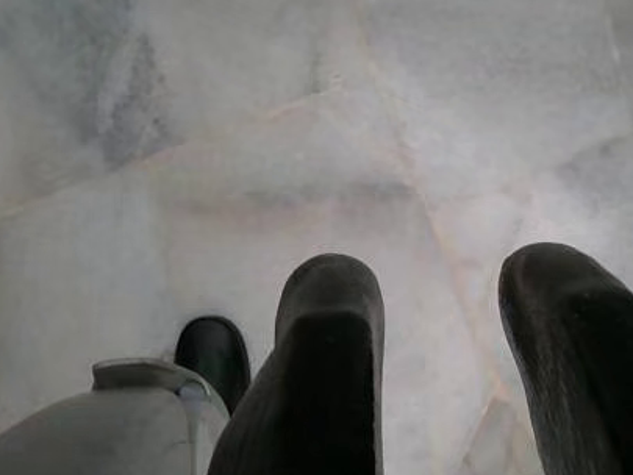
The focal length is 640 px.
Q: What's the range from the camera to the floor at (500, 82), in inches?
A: 25.5 inches
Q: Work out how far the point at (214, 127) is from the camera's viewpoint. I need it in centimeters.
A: 64.4 centimeters
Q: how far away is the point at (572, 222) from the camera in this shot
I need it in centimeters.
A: 64.7 centimeters
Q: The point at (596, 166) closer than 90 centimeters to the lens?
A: yep
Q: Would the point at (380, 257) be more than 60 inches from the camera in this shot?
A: nope
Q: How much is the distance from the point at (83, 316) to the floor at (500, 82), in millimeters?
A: 483 millimeters
